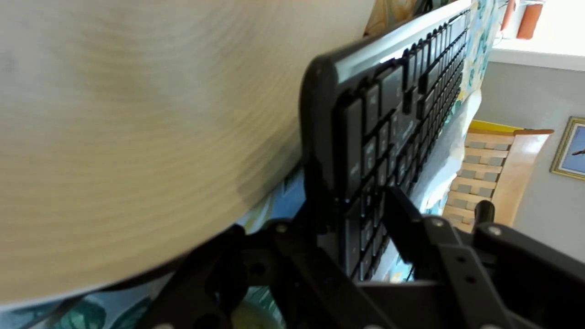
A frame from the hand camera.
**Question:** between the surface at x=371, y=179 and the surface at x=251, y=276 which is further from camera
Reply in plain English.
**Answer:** The surface at x=371, y=179, I'd say.

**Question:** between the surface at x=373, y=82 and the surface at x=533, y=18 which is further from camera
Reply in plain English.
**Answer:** The surface at x=533, y=18, I'd say.

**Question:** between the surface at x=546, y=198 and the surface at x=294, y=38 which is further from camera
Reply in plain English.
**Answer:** The surface at x=546, y=198, I'd say.

